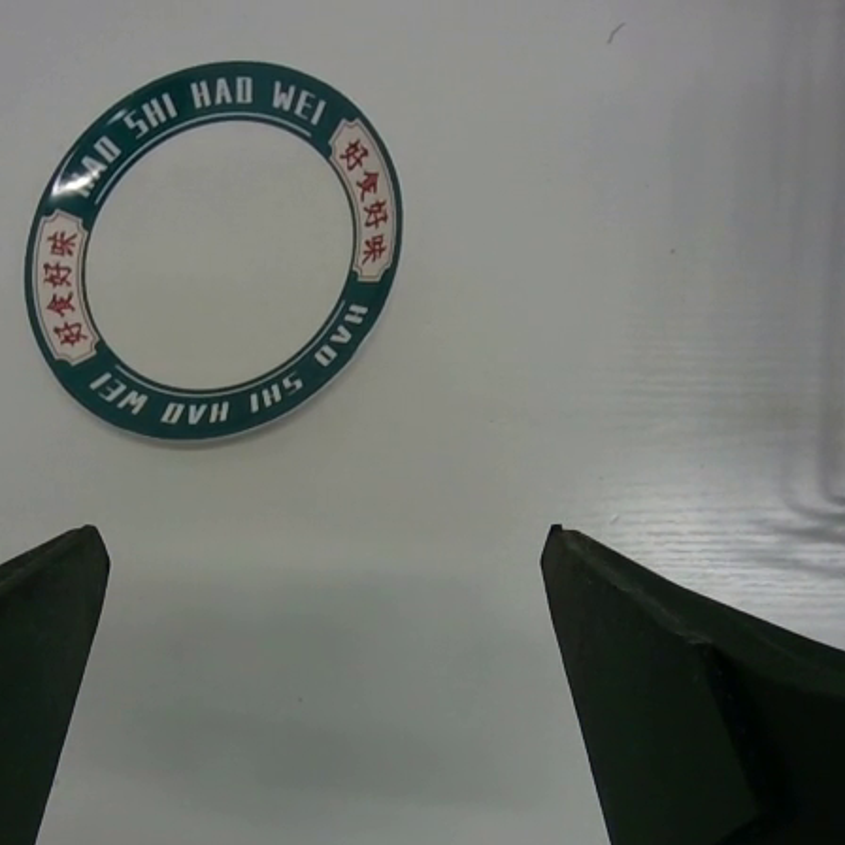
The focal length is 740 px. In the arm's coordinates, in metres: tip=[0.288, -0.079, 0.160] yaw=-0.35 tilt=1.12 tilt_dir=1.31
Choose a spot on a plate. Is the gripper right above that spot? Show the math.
Plate: pixel (215, 251)
Going straight down, the gripper lands at: (410, 587)
Offset right in the picture: about -0.086 m
Offset up in the picture: about 0.156 m
Picture right, in the arm's axes = (cos(yaw), sin(yaw)) = (cos(-0.35), sin(-0.35)) = (0.939, -0.343)
Picture up, in the arm's axes = (-sin(yaw), cos(yaw)) = (0.343, 0.939)
Move = offset right * picture right + offset up * picture up = -0.086 * (0.939, -0.343) + 0.156 * (0.343, 0.939) = (-0.027, 0.176) m
Target = tip + move = (0.288, -0.079) + (-0.027, 0.176) = (0.261, 0.097) m
Distance to move = sqrt((-0.027)^2 + 0.176^2) = 0.178 m
Lined up (within 0.02 m)? 0.178 >= 0.02, so no
